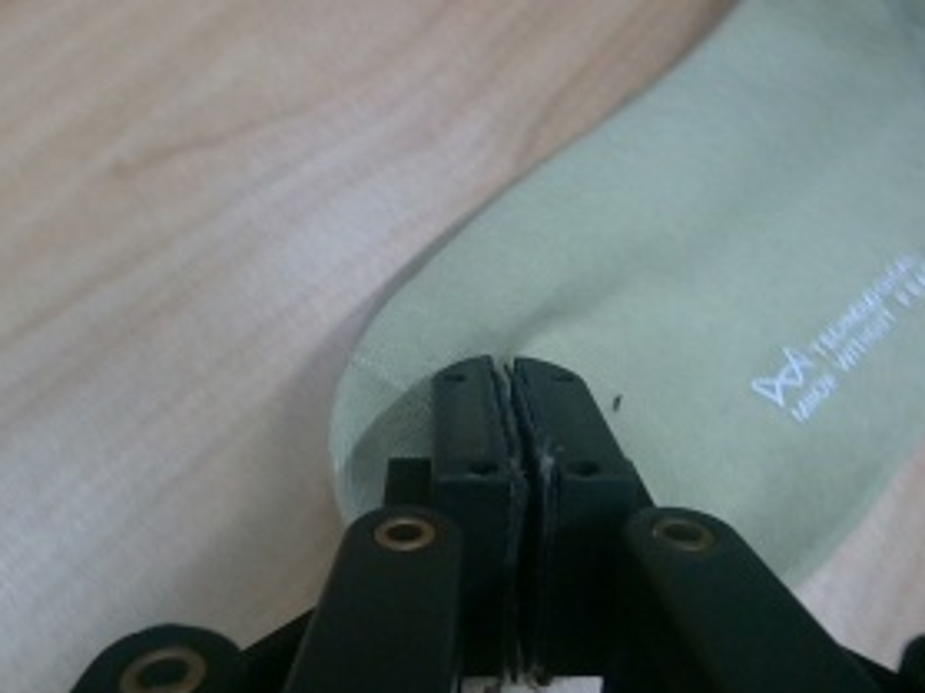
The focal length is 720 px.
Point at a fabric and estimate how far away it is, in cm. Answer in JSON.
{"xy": [764, 256], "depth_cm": 12.0}
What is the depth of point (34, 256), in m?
0.116
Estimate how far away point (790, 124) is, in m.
0.132
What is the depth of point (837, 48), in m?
0.143
